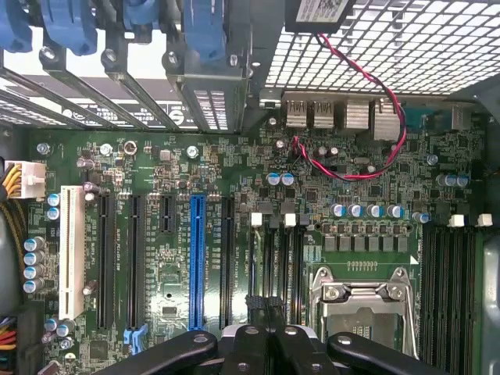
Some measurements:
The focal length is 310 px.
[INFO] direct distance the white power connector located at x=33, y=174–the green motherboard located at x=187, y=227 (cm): 10.4
